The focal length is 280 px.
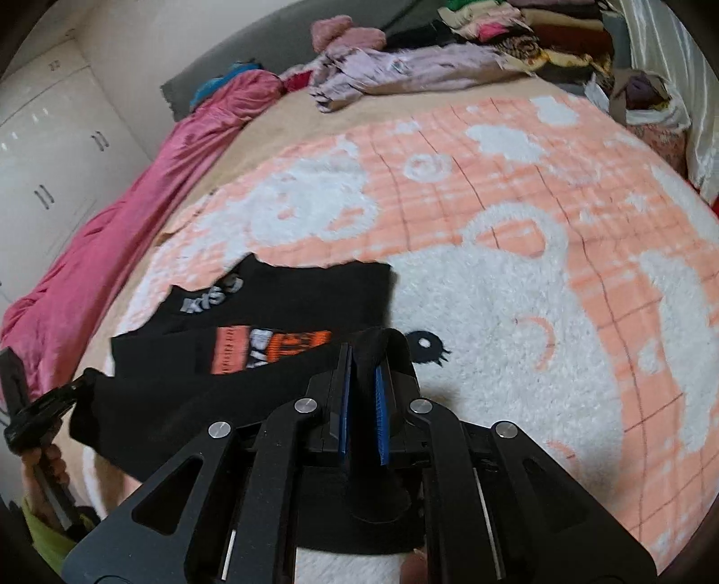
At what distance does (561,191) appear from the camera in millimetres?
215

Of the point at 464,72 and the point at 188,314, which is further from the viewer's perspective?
the point at 464,72

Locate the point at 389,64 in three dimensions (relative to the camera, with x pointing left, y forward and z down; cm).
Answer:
(-9.3, 63.9, -67.7)

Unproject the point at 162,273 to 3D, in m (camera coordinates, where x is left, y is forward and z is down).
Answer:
(0.361, 0.416, -0.023)

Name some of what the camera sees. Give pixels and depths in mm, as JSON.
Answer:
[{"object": "blanket", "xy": [517, 216], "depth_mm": 219}]

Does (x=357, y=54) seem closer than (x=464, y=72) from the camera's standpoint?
No

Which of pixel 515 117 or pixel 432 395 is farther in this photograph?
pixel 515 117

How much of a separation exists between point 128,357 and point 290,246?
255 millimetres

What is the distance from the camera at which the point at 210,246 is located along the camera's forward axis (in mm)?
390

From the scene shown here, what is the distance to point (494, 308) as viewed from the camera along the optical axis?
0.180m

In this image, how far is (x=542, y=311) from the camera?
0.162m

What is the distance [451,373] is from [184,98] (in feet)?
7.931

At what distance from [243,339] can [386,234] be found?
162 mm

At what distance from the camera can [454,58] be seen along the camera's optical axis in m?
0.498

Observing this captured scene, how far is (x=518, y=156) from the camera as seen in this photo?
0.270m

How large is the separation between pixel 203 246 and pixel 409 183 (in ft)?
1.102

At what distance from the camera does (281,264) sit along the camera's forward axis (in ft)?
0.965

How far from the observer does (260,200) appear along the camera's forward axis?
1.349 ft
